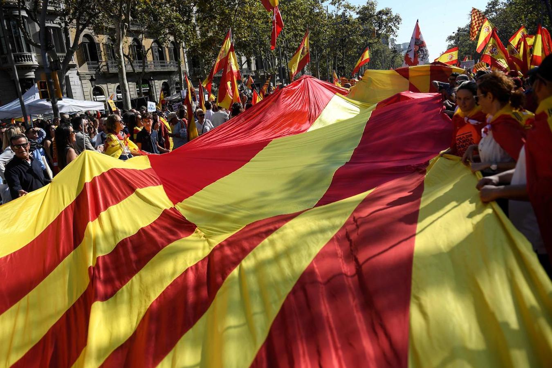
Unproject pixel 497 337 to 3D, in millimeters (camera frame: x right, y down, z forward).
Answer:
(969, 670, 1761)

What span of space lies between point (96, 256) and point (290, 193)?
163 cm

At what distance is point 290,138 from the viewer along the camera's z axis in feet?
17.8

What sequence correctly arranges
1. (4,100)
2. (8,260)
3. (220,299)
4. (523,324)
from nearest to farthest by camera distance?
(523,324), (220,299), (8,260), (4,100)

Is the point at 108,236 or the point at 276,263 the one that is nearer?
the point at 276,263

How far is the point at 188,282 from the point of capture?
8.65ft

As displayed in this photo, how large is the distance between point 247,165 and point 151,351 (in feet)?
8.10

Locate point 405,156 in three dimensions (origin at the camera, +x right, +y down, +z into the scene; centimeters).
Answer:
(128, -27, 400)

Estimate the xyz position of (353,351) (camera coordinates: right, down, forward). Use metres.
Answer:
(0.37, 0.80, 1.93)

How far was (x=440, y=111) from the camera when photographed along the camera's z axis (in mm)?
4859

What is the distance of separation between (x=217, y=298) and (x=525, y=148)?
1858 mm

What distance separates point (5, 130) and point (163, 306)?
5.87m

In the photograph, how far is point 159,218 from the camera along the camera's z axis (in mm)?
3291

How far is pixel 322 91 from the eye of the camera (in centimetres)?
881

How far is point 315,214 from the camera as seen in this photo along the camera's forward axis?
2.85m

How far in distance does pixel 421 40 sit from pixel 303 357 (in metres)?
14.2

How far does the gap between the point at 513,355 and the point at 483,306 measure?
0.81ft

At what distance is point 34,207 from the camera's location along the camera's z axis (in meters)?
3.50

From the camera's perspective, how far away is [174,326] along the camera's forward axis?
2381 millimetres

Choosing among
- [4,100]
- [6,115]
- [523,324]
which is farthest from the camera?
[4,100]

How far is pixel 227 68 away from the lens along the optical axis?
34.2ft

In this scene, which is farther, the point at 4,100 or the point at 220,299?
the point at 4,100

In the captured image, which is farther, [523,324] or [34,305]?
[34,305]
